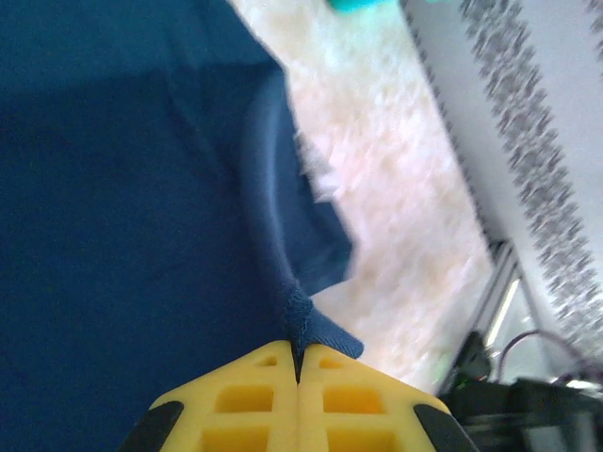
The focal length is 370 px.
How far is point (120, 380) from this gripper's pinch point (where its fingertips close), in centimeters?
15.3

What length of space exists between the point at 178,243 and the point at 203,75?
121 millimetres

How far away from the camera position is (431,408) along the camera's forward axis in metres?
0.063

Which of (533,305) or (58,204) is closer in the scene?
(58,204)

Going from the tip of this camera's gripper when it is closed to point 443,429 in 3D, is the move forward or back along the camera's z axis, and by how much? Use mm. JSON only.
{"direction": "back", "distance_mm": 37}

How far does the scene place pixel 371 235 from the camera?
0.380 meters

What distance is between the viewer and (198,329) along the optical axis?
0.758ft

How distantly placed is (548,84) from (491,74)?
0.246 feet

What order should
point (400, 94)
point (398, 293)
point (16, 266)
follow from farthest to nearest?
point (400, 94) → point (398, 293) → point (16, 266)

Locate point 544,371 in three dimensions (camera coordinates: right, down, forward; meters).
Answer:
(0.461, 0.264, 0.678)

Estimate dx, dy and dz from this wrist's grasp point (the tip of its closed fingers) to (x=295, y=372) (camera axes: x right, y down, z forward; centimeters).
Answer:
(-0.1, -0.5, -1.8)

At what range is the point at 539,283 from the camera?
2.106 feet

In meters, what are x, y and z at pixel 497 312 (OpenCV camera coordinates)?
(0.311, 0.128, 0.567)

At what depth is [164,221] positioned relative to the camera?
0.750ft

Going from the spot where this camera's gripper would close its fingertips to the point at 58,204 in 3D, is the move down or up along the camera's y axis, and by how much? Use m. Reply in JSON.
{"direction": "up", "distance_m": 0.047}

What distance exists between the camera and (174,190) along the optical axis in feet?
0.769

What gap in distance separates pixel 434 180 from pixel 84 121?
0.412 metres

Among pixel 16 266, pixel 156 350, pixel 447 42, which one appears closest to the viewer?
pixel 16 266

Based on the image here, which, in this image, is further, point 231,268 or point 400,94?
point 400,94

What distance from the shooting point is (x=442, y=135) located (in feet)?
1.698

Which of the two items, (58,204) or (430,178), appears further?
(430,178)

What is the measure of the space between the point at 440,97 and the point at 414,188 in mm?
237

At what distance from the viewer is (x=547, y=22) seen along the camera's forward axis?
1.536ft

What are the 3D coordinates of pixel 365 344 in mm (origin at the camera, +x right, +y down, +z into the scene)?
(67, 110, 353)

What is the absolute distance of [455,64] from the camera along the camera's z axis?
1.829 feet

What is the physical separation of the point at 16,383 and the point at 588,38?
2.119 ft

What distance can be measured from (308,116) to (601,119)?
418 mm
